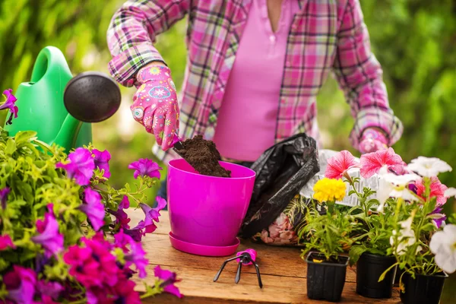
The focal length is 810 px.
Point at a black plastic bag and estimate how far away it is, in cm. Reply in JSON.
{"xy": [279, 180], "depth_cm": 187.4}
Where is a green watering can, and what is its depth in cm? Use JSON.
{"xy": [62, 101], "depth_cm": 174.3}
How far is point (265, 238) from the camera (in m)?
1.78
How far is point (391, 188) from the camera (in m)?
1.49
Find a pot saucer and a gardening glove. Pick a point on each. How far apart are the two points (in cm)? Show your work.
Pot saucer: pixel (204, 248), depth ≈ 168.3 cm
Gardening glove: pixel (156, 104), depth ≈ 173.7 cm
Gap in the image plane ≈ 31.8 cm
Depth gap = 173.7 − 168.3 = 5.4 cm
Distance = √(gap in the image plane² + depth gap²) = √(31.8² + 5.4²) = 32.3 cm
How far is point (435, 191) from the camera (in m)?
1.56
